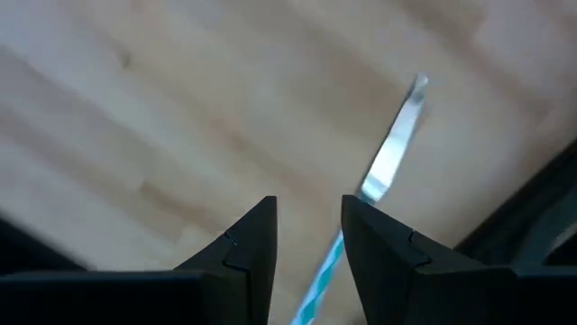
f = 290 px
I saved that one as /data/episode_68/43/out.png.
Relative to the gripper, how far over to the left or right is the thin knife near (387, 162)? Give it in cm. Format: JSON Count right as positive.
{"right_cm": 5.8}
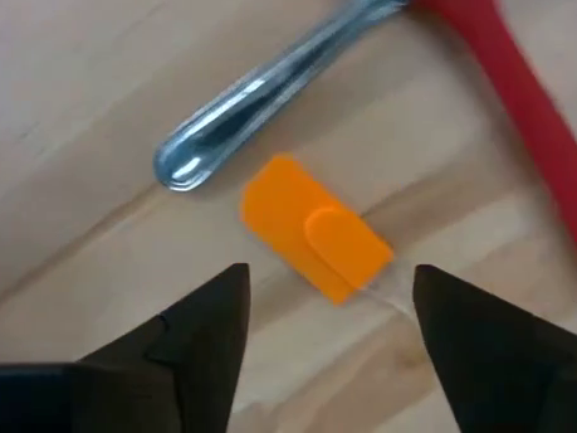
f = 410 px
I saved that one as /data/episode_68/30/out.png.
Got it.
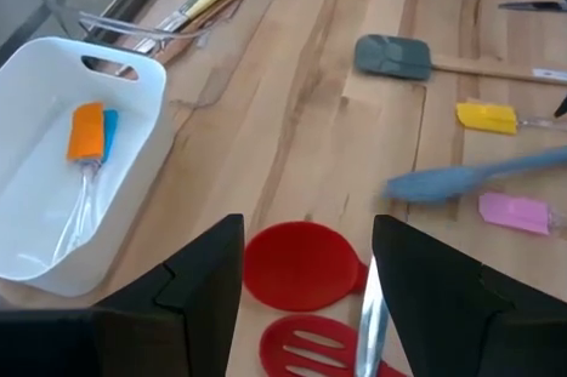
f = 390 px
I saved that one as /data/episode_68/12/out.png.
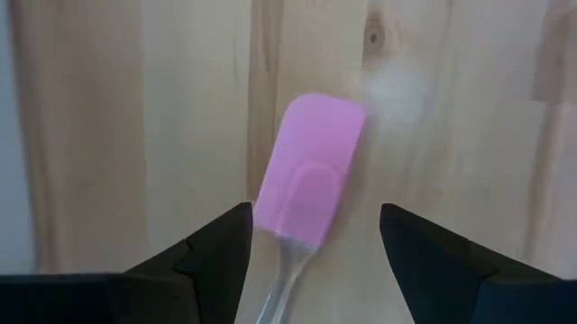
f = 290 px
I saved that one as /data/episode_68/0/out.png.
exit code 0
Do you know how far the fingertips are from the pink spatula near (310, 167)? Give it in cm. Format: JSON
{"value_cm": 2.2}
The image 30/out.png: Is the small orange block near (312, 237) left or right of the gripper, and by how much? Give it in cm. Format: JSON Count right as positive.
{"right_cm": -0.4}
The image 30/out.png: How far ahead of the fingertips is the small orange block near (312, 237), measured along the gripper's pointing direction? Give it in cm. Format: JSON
{"value_cm": 4.5}
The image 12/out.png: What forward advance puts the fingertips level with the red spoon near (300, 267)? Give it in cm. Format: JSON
{"value_cm": 15.3}
